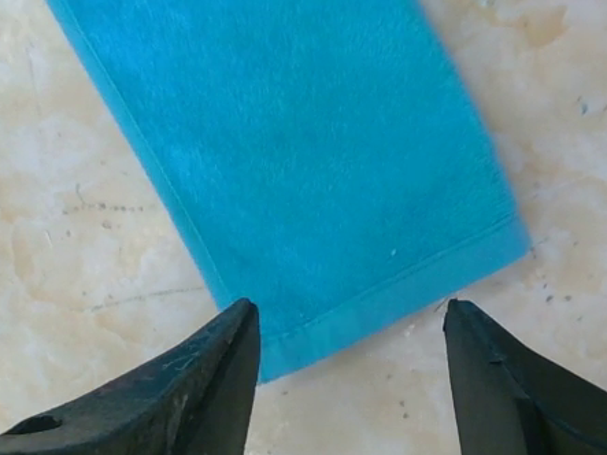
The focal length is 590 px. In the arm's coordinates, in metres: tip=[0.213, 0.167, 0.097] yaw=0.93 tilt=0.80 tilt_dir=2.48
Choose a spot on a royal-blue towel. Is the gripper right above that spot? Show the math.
Royal-blue towel: pixel (232, 2)
Where the gripper would land: (354, 266)
Gap right in the image ≈ -0.047 m
Gap up in the image ≈ 0.100 m
Image right, in the arm's axes = (cos(yaw), sin(yaw)) = (cos(0.93), sin(0.93)) = (0.598, 0.802)
Image up, in the arm's axes = (-sin(yaw), cos(yaw)) = (-0.802, 0.598)
Move = gap right · image right + gap up · image up = -0.047 · (0.598, 0.802) + 0.100 · (-0.802, 0.598) = (-0.108, 0.022) m
Target = tip + move = (0.213, 0.167) + (-0.108, 0.022) = (0.105, 0.189) m
Length of the move = √((-0.108)² + 0.022²) = 0.110 m
Lined up (within 0.02 m)? 0.110 ≥ 0.02, so no
